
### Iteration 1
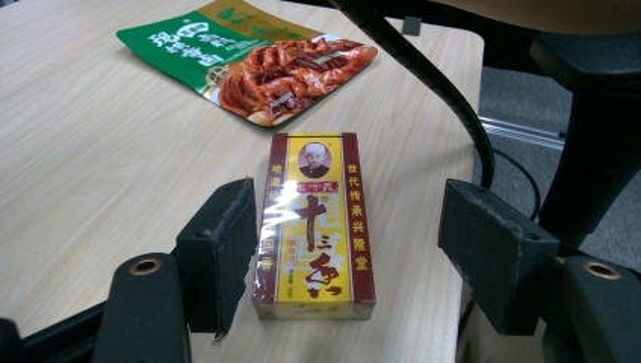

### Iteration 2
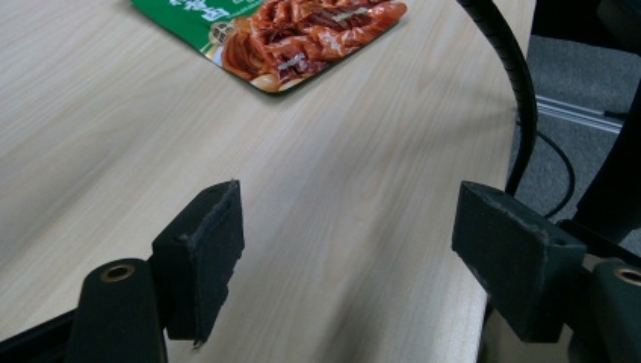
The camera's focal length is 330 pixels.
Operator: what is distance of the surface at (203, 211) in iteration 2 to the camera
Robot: Approximately 80 mm.
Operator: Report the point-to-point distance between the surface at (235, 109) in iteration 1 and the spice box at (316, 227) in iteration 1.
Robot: ~147 mm
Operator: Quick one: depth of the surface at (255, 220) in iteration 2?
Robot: Looks like 177 mm.
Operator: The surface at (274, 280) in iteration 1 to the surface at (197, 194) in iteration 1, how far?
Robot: About 98 mm, straight-line.
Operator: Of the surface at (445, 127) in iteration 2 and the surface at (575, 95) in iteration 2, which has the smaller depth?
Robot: The surface at (445, 127) in iteration 2, I think.
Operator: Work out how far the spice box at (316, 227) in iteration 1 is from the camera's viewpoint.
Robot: It's roughly 179 mm from the lens.
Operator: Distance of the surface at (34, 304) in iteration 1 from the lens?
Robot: Roughly 175 mm.
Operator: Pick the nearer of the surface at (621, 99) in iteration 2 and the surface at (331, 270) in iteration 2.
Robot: Should be the surface at (331, 270) in iteration 2.
